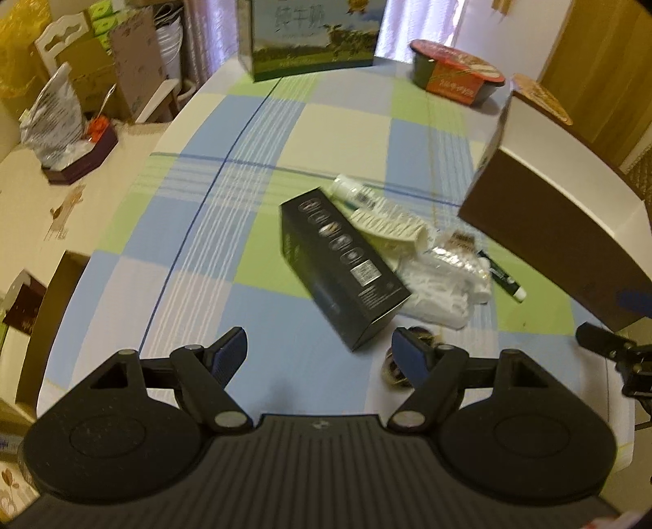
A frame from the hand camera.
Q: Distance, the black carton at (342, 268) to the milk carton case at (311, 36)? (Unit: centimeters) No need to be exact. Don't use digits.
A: forty-seven centimetres
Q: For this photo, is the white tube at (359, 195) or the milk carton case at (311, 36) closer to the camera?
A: the white tube
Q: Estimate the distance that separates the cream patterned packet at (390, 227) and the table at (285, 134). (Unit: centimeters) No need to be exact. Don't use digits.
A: twenty-three centimetres
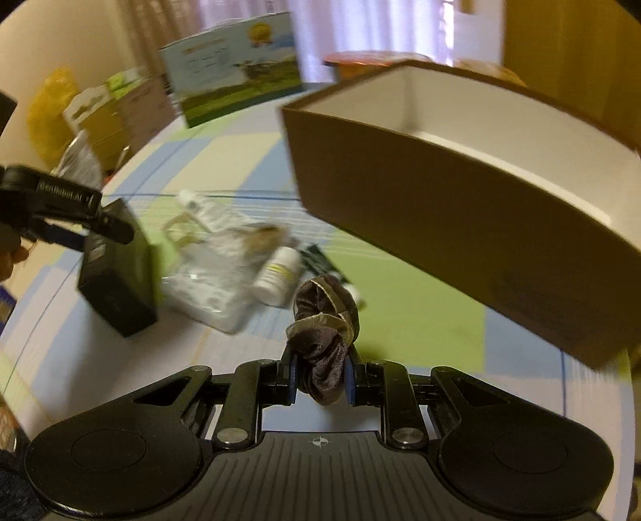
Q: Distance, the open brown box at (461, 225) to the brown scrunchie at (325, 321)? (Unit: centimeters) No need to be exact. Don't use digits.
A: thirteen centimetres
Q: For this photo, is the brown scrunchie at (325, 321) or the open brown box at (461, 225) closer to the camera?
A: the brown scrunchie
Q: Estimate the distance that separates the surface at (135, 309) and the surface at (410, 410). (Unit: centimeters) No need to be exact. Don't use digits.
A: twenty-four centimetres
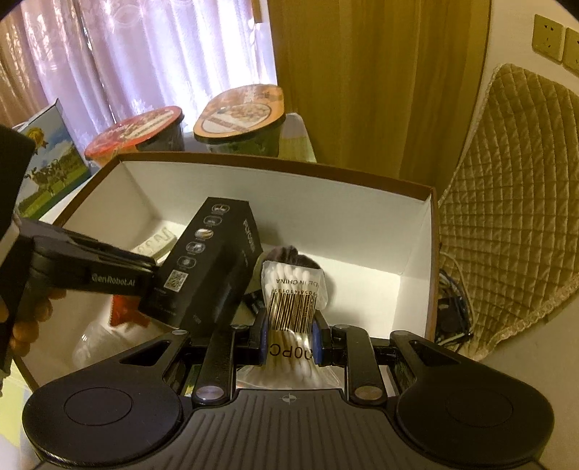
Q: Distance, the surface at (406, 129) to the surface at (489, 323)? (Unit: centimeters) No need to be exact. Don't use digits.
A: forty-nine centimetres
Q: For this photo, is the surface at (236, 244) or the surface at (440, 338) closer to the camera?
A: the surface at (236, 244)
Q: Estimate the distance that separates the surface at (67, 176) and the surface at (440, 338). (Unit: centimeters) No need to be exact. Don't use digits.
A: eighty-seven centimetres
